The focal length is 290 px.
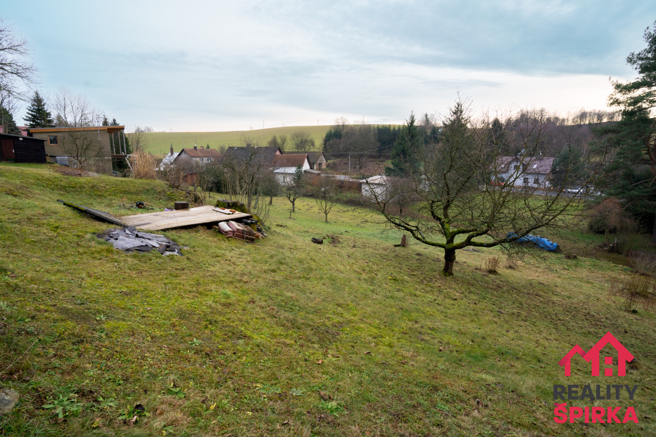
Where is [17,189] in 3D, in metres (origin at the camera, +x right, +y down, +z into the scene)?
(-9.42, -0.89, 8.90)

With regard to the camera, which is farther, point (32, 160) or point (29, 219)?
point (32, 160)

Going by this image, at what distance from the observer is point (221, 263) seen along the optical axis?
7.50 meters

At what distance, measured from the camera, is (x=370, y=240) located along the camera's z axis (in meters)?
16.7

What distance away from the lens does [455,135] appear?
9969mm

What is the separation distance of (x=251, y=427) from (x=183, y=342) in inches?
65.2

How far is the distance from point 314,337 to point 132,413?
3.00 metres

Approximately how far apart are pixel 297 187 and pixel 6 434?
30.7 meters

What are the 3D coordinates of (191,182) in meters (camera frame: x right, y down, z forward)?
(-16.97, -4.49, 36.56)

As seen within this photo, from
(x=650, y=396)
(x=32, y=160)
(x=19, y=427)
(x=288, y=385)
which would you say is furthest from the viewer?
(x=32, y=160)

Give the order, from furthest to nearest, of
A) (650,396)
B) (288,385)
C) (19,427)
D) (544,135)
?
1. (544,135)
2. (650,396)
3. (288,385)
4. (19,427)

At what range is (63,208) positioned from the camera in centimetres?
820

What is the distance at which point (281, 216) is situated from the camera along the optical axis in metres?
23.0

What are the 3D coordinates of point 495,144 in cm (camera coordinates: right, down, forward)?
(527, -232, 920)

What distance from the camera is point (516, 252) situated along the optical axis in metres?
9.38

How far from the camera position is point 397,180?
2475 centimetres

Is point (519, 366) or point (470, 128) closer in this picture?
point (519, 366)

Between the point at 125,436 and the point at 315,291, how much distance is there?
522 centimetres

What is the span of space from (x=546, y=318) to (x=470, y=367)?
5.14 metres

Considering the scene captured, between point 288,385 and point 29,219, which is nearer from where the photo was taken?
point 288,385

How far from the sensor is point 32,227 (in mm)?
6254

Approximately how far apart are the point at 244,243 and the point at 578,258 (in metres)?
20.4

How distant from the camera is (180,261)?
6.83 meters
